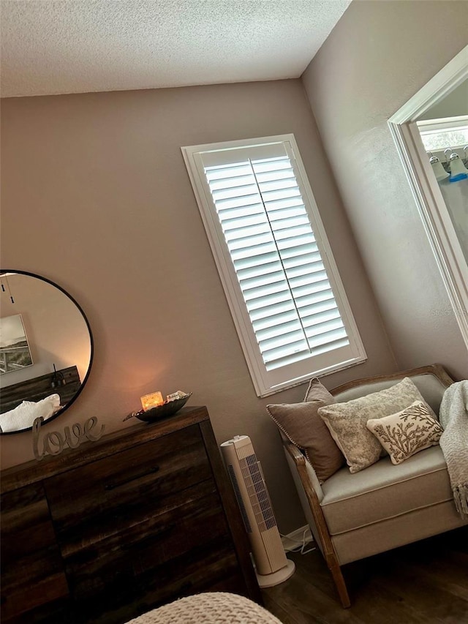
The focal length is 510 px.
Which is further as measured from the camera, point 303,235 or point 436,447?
point 303,235

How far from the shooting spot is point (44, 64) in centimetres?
277

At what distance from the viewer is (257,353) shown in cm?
320

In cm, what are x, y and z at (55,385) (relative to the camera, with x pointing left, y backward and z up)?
(98, -279, -41)

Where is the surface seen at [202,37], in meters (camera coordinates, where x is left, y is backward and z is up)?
(0.18, -2.90, 1.57)

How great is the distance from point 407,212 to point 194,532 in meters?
2.13

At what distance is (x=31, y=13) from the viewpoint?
93.0 inches

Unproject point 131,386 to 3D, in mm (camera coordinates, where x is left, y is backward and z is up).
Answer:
(595, -2961, -435)

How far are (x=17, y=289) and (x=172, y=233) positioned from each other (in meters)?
0.98

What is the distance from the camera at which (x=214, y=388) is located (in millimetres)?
3098

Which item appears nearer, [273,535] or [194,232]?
[273,535]

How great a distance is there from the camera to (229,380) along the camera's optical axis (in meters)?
3.13

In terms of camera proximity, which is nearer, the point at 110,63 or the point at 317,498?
the point at 317,498

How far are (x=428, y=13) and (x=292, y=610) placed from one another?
293 cm

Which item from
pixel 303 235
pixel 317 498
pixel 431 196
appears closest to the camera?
pixel 317 498

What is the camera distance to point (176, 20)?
2.70m

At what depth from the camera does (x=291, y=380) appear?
3219 mm

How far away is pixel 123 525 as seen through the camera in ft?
7.61

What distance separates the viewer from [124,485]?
7.75 ft

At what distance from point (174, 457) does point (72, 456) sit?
475mm

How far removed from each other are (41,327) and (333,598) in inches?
79.6

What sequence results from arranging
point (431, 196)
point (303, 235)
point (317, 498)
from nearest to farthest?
point (317, 498) → point (431, 196) → point (303, 235)

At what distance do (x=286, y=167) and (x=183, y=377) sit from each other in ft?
5.28
